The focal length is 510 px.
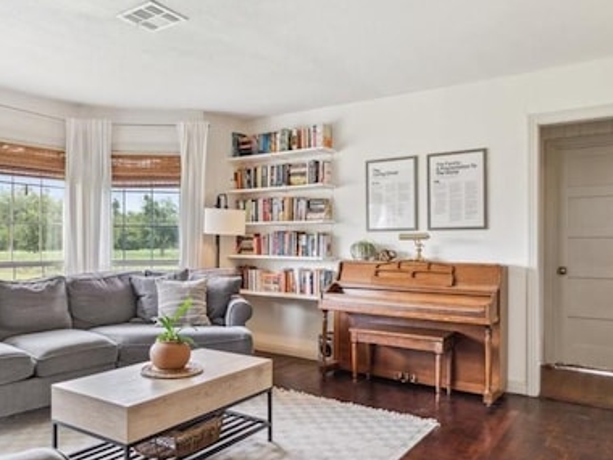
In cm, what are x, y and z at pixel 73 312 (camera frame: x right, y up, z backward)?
(-185, -65, -384)

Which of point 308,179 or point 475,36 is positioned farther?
point 308,179

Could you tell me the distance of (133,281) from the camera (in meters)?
4.27

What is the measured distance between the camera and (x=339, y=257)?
485 centimetres

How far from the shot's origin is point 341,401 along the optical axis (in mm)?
3632

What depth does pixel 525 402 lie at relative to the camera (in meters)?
3.83

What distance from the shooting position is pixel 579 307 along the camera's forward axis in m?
4.94

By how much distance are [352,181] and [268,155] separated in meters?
0.87

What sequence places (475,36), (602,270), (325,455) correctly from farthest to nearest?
(602,270) > (475,36) > (325,455)

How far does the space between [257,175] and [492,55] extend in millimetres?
2422

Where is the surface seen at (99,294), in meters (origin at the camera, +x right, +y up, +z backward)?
(-1.69, -0.52, -3.96)

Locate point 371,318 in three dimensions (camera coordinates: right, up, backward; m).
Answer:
(0.52, -0.74, -4.32)

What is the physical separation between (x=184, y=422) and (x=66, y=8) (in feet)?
7.36

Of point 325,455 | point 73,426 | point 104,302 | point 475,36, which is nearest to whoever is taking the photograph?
point 73,426

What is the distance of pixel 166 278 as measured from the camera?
432 centimetres

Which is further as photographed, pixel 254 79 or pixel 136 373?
pixel 254 79

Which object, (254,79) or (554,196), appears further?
(554,196)

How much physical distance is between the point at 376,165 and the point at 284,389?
2105 millimetres

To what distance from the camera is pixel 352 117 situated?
15.7 feet

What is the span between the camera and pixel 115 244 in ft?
16.1

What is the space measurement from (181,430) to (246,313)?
1701 mm

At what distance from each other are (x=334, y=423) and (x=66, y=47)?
2.95 metres

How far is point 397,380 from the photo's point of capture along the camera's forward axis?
4.19 m
